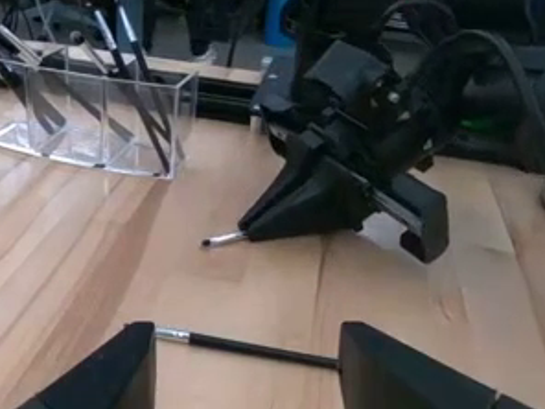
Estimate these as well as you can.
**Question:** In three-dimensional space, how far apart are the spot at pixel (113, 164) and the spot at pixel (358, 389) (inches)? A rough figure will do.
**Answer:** Around 17 in.

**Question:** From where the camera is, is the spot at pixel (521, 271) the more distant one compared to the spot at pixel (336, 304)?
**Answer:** Yes.

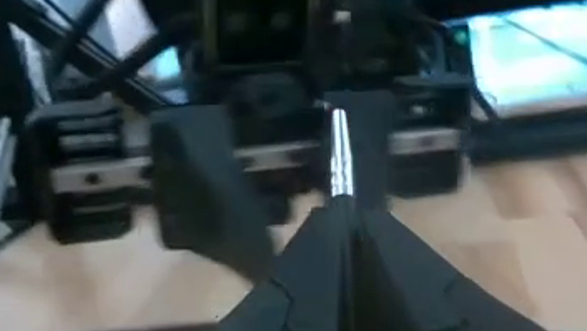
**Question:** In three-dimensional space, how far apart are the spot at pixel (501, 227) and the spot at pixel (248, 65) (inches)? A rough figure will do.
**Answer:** Around 9 in.

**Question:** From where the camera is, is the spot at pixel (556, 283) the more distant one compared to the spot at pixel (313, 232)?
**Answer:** Yes.

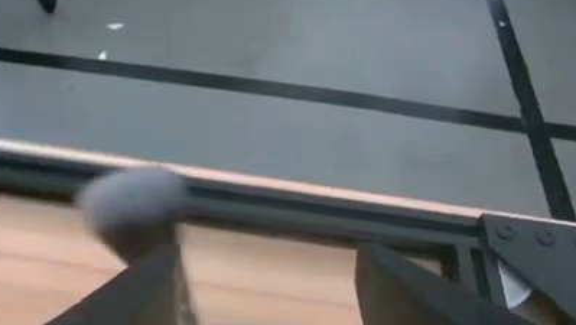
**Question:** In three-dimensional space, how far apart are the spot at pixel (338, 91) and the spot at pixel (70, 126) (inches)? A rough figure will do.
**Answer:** Around 35 in.

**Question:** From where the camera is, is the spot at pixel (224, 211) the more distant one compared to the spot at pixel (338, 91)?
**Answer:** No.

